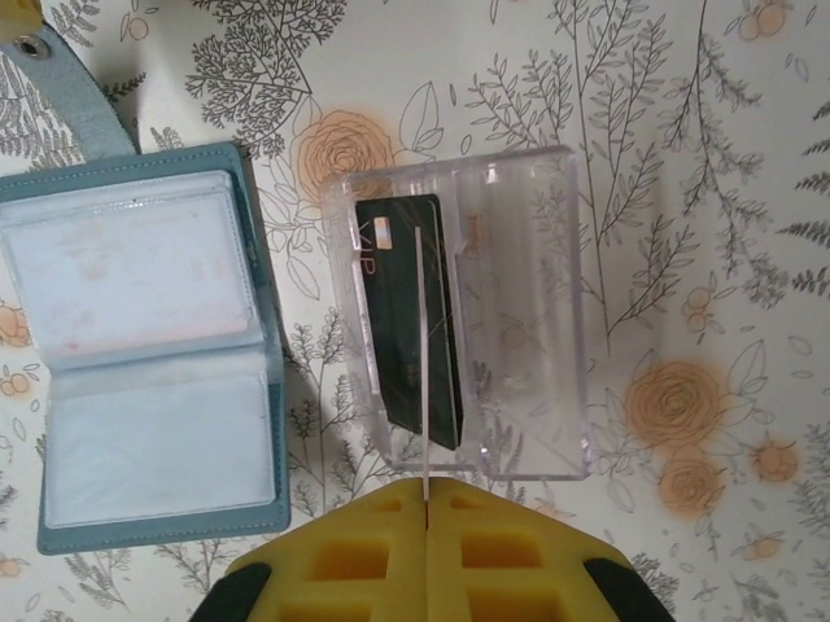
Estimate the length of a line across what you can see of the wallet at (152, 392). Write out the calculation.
Physical size ≈ 14.8 cm
Endpoints: (124, 157), (171, 540)
Size in pixels = sqrt((171 - 124)^2 + (540 - 157)^2) = 386 px
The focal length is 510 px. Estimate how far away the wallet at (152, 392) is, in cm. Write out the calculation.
Distance = focal length * physical size / size in pixels = 510 * 14.8 / 386 = 19.6 cm
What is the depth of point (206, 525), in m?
0.189
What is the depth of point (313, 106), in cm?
19.3
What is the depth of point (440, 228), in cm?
15.6
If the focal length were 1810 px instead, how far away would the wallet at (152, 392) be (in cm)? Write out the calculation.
Distance = focal length * physical size / size in pixels = 1810 * 14.8 / 386 = 69.4 cm
